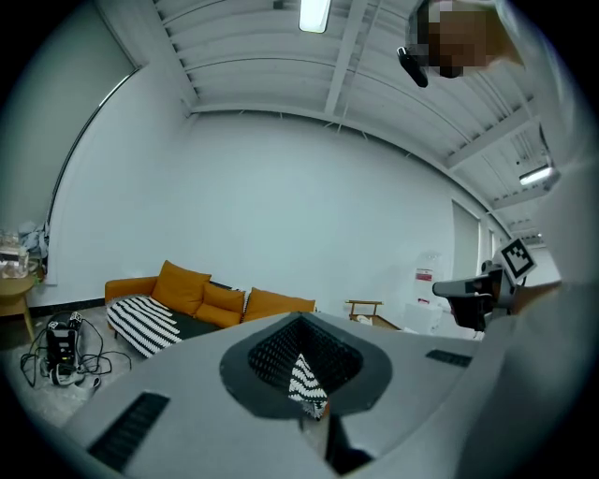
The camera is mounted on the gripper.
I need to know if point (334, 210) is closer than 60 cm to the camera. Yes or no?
No.
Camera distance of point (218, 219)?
Roughly 126 cm.
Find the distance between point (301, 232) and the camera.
Roughly 131 cm.
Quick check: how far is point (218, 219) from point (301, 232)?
Approximately 83 cm.
